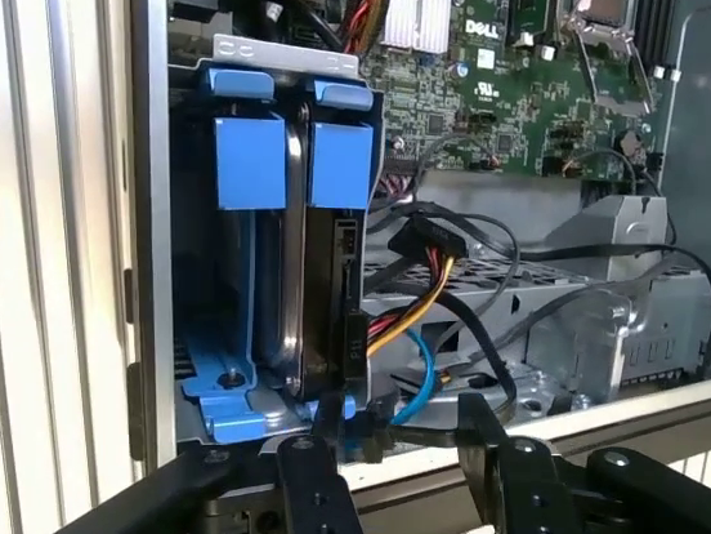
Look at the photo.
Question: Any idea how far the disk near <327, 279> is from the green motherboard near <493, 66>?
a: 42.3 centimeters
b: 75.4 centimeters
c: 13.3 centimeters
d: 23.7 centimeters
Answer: d

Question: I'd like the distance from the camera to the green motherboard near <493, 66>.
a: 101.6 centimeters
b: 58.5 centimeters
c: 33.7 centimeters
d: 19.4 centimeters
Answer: c

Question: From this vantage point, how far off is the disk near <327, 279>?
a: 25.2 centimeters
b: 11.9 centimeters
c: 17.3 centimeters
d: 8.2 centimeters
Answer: c

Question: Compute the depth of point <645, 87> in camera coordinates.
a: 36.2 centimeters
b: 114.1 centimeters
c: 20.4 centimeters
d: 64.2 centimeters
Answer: a

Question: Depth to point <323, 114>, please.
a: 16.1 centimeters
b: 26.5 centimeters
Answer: a

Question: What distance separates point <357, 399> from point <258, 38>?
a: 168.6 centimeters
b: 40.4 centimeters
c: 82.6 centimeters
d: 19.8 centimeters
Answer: d

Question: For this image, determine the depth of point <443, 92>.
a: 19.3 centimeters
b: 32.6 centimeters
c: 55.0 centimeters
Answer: b

